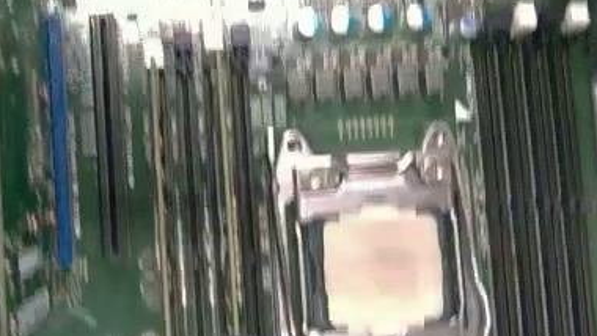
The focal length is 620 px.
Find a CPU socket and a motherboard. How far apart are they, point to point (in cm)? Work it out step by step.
CPU socket: at (382, 299), depth ≈ 22.4 cm
Motherboard: at (46, 157), depth ≈ 20.4 cm
Difference in the image plane ≈ 12.7 cm
Depth difference = 22.4 − 20.4 = 2.0 cm
Straight-line distance = √(difference in the image plane² + depth difference²) = √(12.7² + 2.0²) = 12.9 cm
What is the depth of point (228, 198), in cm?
22.9
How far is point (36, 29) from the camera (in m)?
0.204
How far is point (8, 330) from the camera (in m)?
0.159
